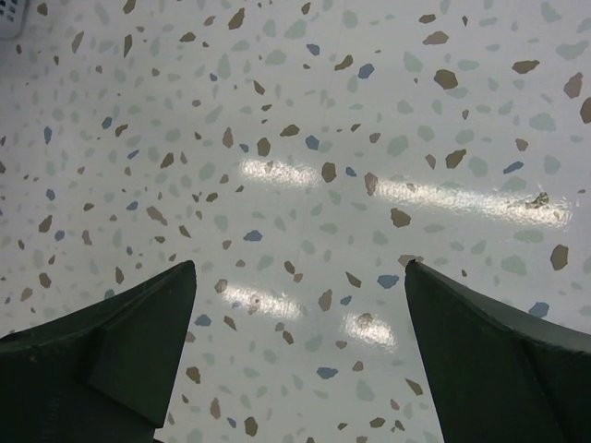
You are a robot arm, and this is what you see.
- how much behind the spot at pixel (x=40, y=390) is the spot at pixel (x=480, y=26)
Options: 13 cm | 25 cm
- 25 cm
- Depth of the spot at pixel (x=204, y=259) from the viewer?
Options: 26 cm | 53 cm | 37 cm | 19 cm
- 37 cm
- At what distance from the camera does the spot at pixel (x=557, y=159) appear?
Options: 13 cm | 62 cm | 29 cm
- 29 cm
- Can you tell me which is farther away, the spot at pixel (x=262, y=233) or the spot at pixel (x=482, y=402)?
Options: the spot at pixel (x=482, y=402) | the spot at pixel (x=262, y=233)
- the spot at pixel (x=262, y=233)
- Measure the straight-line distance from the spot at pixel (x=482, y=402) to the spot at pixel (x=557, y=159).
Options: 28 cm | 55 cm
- 28 cm
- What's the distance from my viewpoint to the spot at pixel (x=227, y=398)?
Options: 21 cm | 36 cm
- 36 cm
